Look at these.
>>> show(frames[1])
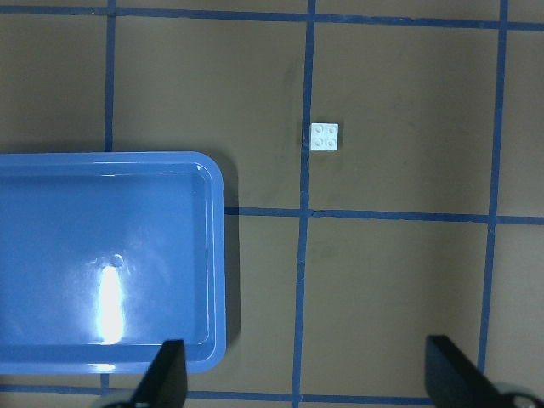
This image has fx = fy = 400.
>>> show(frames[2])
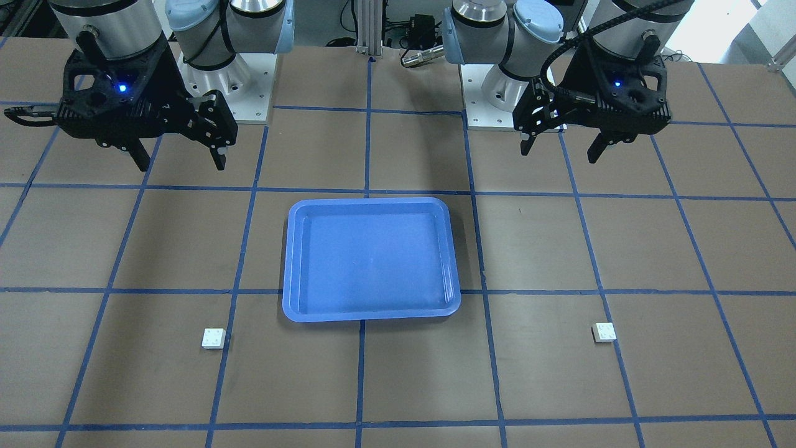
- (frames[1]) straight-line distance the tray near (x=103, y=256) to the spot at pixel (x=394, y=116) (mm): 406
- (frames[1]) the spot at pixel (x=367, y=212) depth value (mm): 500
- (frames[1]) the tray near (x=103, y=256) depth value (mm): 500
